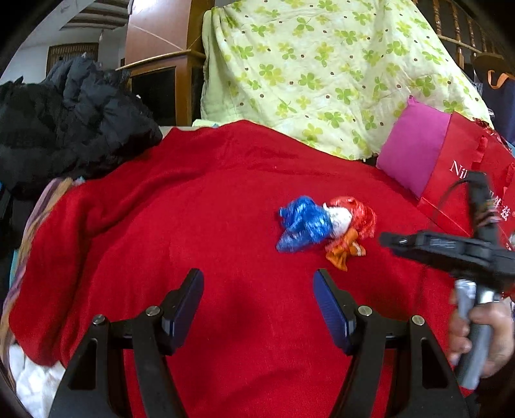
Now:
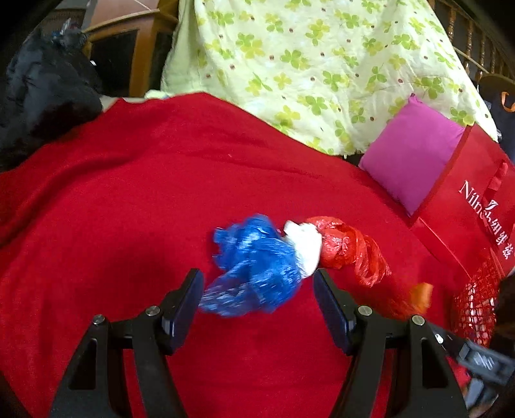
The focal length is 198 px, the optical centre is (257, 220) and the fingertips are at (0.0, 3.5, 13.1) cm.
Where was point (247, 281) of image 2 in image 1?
[303, 229]
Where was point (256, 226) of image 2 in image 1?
[304, 201]
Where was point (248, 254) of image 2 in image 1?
[302, 214]
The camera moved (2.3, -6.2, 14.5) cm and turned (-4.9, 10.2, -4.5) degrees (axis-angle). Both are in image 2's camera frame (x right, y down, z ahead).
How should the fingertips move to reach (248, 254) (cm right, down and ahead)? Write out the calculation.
In image 1: (302, 214)
Lens distortion: small
Without the rotation = (302, 214) rotated by (4.9, -10.2, 4.5) degrees = (267, 199)
Disparity in y = 199 - 254 = -55 px
Pixels from centre = 199 - 220 = -21 px
Depth = (focal length · move down - pixels from centre · move ahead) / disparity = (198 · (-6.2) - (-21) · 14.5) / (-55) = (-1227.6 - (-304.5)) / (-55) = -923.1 / (-55) = 16.8 cm
Right of the camera = (x - centre x) · depth / focal length = (248 - 257) · 16.8 / 198 = -0.8 cm
Down from the camera = (y - centre y) · depth / focal length = (254 - 220) · 16.8 / 198 = 2.9 cm
From the fingertips = (right, down, depth) - fingertips = (-0.8, 2.9, 16.8) - (0.0, 3.5, 13.1) = (-0.8, -0.6, 3.7) cm
Between the fingers? no
